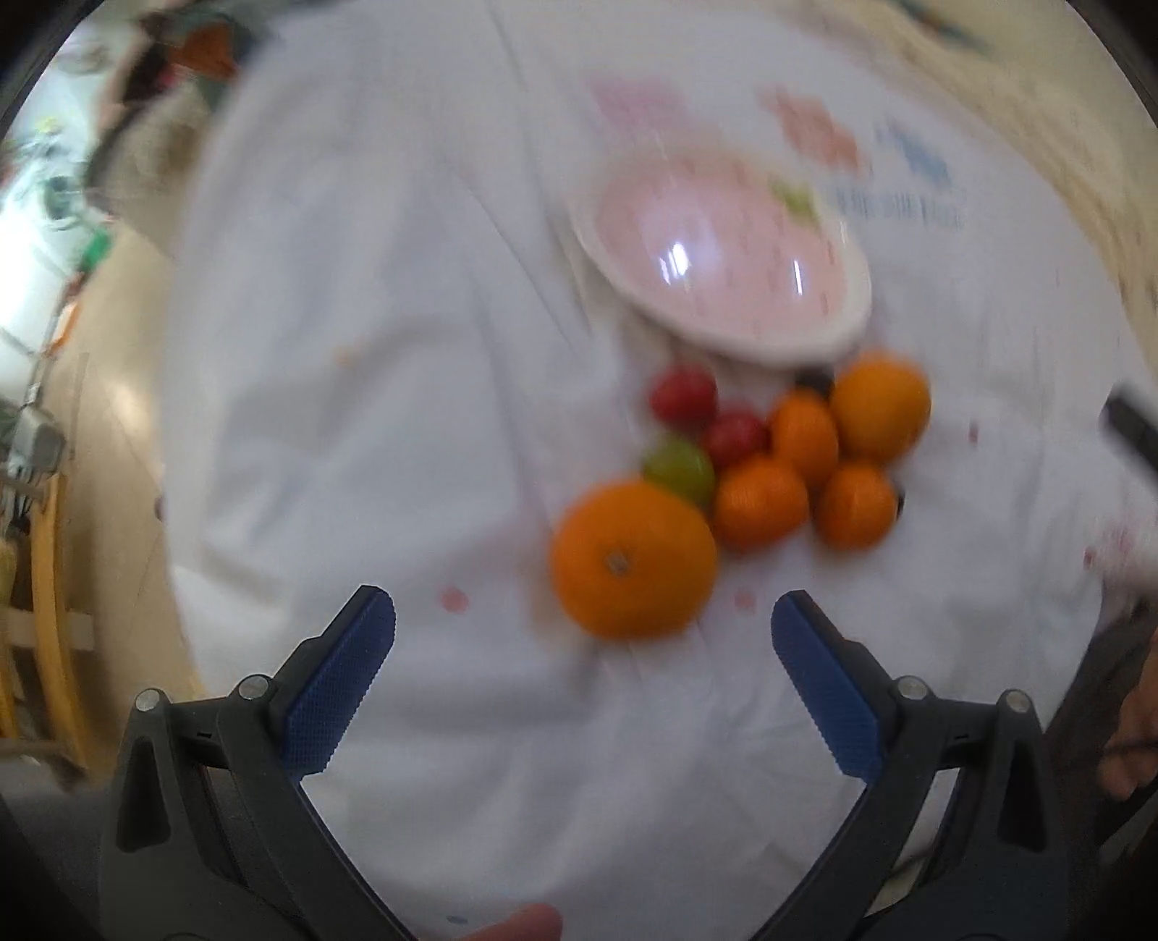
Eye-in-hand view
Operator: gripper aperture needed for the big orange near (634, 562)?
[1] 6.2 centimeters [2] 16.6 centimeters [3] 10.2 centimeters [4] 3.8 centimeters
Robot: 1
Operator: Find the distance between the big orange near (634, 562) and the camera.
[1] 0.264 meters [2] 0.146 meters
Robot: 2
